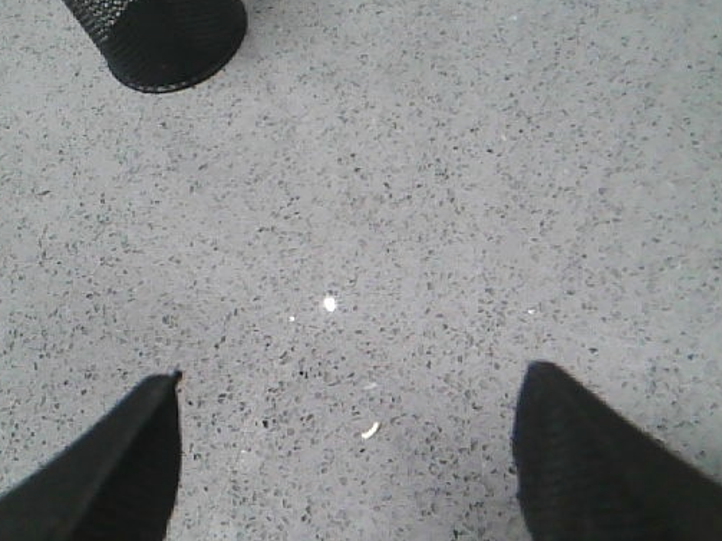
**Question:** How far into the scene is the spot at pixel x=241, y=36, counting from the camera?
**Answer:** 37.9 centimeters.

**Question:** The spot at pixel x=190, y=138 is how far from the camera?
**Answer:** 35.6 centimeters.

**Question:** How much distance lies between the spot at pixel x=234, y=69 and the spot at pixel x=696, y=435, point to point?
**Answer:** 27.5 centimeters.

**Question:** From the camera's viewpoint, is the spot at pixel x=689, y=161 closer in than the spot at pixel x=696, y=435? True or false?
**Answer:** False.

**Question:** Along the viewing direction, how far away is the spot at pixel x=470, y=492?
**Answer:** 26.2 centimeters.

**Question:** Depth estimate for the spot at pixel x=449, y=333, please.
**Answer:** 28.8 centimeters.

